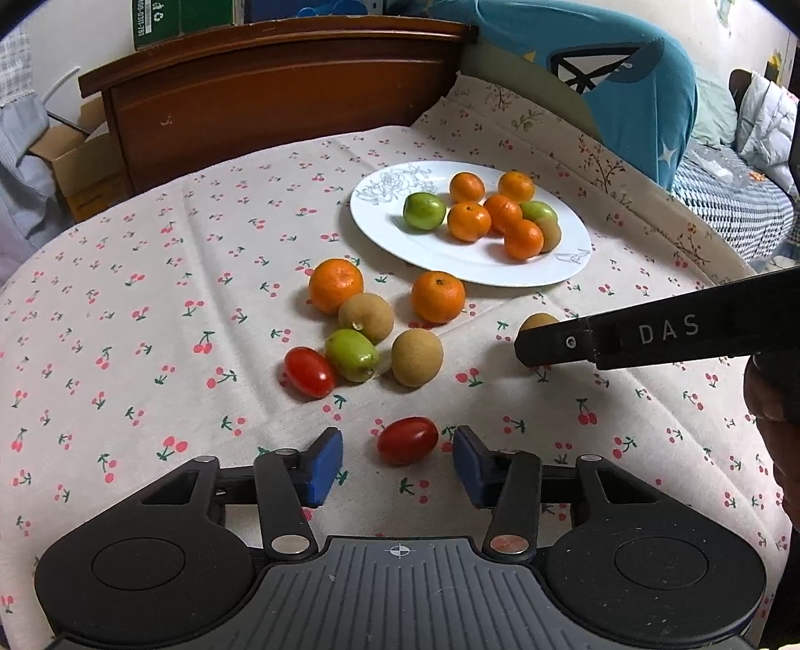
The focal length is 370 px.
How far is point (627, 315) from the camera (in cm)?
9.9
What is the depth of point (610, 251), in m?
0.292
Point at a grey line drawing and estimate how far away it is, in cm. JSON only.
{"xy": [398, 185], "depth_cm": 31.7}
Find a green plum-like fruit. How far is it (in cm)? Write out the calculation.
Position in the image: (351, 354)
Edge pixels: (331, 334), (372, 375)
Span in the image = sqrt((372 - 331)^2 + (375 - 334)^2) = 58 px
Physical span: about 2.9 cm
Distance = focal length * physical span / span in the image = 370 * 2.9 / 58 = 18.5 cm
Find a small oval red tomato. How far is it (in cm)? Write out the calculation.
Position in the image: (408, 440)
Edge pixels: (378, 451), (438, 431)
Span in the image = sqrt((438 - 378)^2 + (451 - 431)^2) = 63 px
Physical span: about 2.8 cm
Distance = focal length * physical span / span in the image = 370 * 2.8 / 63 = 16.4 cm
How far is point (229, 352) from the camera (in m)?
0.194
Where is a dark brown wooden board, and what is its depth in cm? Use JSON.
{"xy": [280, 90], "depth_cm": 34.5}
